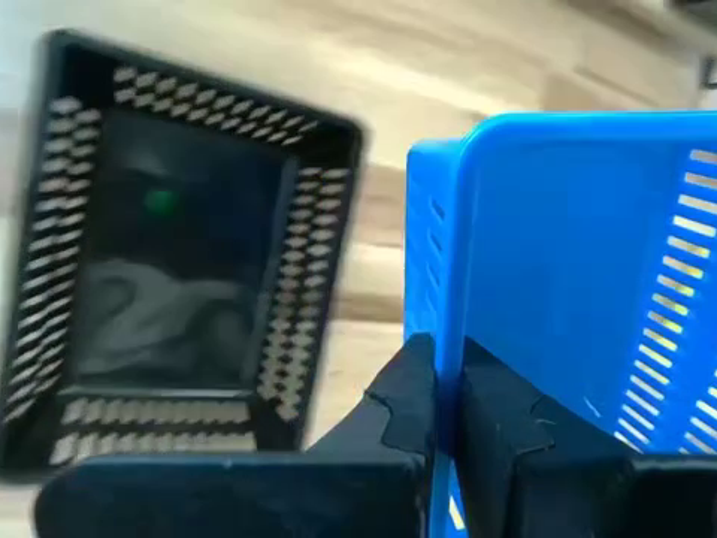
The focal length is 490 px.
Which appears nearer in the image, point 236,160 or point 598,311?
point 598,311

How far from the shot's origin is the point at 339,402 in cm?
28.4

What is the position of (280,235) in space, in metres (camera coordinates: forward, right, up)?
(0.251, -0.039, 0.017)

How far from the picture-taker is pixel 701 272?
158mm

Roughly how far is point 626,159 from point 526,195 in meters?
0.037

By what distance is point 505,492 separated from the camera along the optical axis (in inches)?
2.47

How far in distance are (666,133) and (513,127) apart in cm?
2.9

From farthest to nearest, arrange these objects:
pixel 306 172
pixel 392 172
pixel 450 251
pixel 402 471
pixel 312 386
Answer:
pixel 392 172
pixel 306 172
pixel 312 386
pixel 450 251
pixel 402 471

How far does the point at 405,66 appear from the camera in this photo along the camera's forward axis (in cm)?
26.3

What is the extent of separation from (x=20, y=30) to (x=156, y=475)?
23.1 cm

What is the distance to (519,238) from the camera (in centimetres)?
16.1

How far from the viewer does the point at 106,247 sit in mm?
225

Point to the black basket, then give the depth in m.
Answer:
(168, 284), 0.237 m

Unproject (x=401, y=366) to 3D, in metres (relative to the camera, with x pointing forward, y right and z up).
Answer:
(0.085, 0.008, -0.017)

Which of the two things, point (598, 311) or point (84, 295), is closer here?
point (598, 311)

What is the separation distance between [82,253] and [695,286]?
247 millimetres

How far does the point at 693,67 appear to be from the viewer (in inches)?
13.75

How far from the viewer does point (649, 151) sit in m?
0.155
